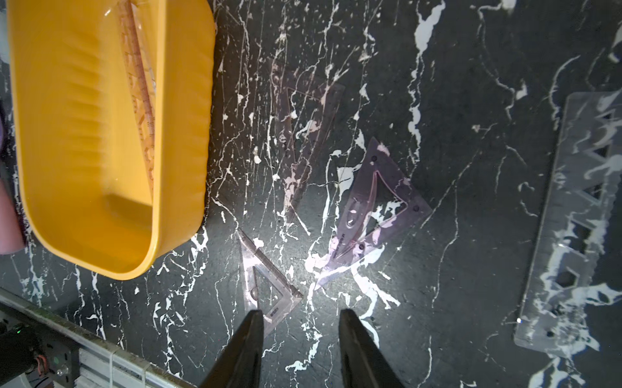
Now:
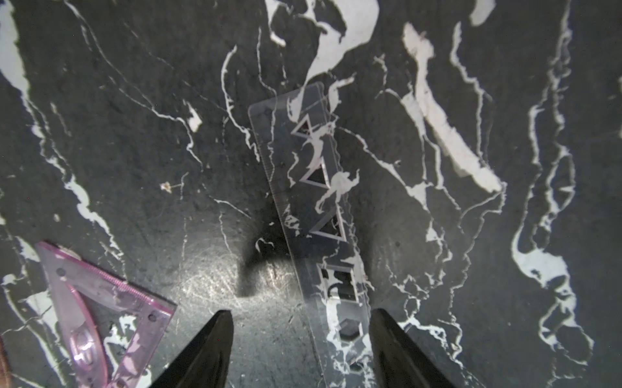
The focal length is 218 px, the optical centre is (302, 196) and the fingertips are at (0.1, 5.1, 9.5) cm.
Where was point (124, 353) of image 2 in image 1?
[378, 226]
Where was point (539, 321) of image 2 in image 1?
out of view
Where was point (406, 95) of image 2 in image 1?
out of view
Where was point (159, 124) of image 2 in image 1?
[495, 89]
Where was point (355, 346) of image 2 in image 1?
[564, 293]
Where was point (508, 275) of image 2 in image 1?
out of view
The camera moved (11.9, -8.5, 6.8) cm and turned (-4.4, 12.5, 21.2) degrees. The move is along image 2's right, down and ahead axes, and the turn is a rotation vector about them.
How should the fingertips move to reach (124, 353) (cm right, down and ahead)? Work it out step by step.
In image 1: (378, 226)
Lens distortion: small
Without the rotation = (378, 226) rotated by (4.4, -12.5, -21.2) degrees = (331, 189)
Parallax in x = 331 - 124 = 207 px
Pixels from centre = 331 - 302 = 29 px
Depth = (focal length × move right - pixels from centre × move ahead) / parallax = (218 × 11.9 - 29 × 6.8) / 207 = (2594.2 - 197.2) / 207 = 2397 / 207 = 11.6 cm
Right of the camera ≈ -9.5 cm
Down from the camera ≈ 7.9 cm
Offset = (right, down, depth) - fingertips = (-9.5, 7.9, 11.6) - (0.1, 5.1, 9.5) = (-9.6, 2.8, 2.1) cm
Between the fingers? no
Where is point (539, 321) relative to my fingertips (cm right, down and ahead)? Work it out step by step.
In image 1: out of view, so can't triangulate
Depth ≈ 10.9 cm
Right of the camera ≈ 12.0 cm
Down from the camera ≈ 5.9 cm
Offset = (right, down, depth) - fingertips = (12.0, 5.9, 10.9) - (0.1, 5.1, 9.5) = (11.9, 0.8, 1.4) cm
Between the fingers? no
